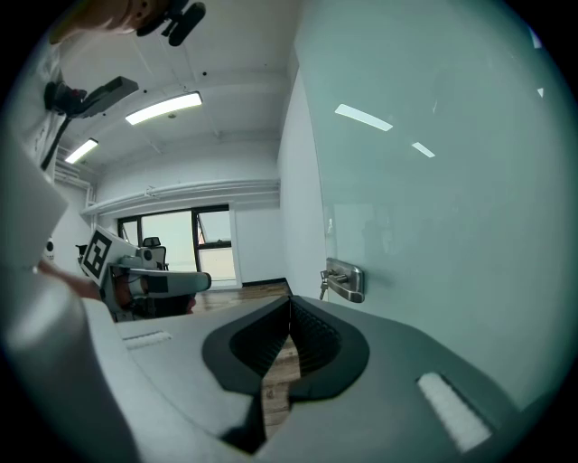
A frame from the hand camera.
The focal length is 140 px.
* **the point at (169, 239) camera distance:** 2.38 m
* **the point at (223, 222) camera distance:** 2.66 m
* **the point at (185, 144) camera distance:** 2.12 m
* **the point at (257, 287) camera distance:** 2.50 m
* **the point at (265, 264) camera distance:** 2.62 m
